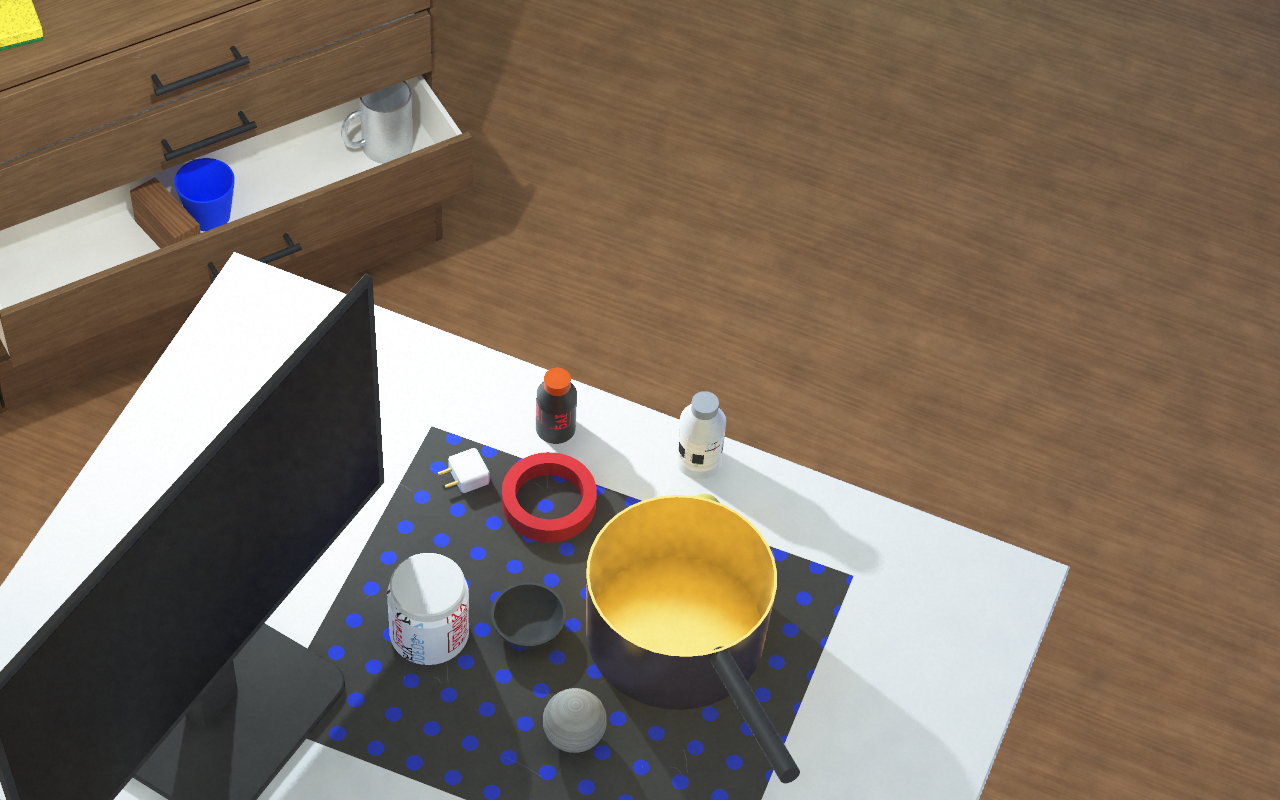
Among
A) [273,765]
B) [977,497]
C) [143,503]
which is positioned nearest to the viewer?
[273,765]

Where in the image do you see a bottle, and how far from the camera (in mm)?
(701, 437), 2798 mm

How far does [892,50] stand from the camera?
4.458 meters

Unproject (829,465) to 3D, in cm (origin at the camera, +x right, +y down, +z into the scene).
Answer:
(29.3, 10.1, 392.0)

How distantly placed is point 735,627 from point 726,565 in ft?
0.241

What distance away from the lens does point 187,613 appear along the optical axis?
7.972 feet

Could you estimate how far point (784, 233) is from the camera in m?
4.195

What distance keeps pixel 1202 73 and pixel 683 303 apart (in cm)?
107.4

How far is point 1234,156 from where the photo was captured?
4.346 meters

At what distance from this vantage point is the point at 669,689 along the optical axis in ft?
8.685

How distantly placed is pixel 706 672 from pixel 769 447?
1334mm

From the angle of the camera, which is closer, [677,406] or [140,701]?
[140,701]

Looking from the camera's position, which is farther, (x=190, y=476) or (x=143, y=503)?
(x=143, y=503)

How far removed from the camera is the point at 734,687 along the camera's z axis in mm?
2562

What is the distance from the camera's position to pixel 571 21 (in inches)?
175.70

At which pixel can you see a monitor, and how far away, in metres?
(203,597), 2.445 metres

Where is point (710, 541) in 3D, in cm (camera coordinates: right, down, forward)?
(7.7, 15.4, 275.8)

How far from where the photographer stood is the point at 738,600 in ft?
9.064

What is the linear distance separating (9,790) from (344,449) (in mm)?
505
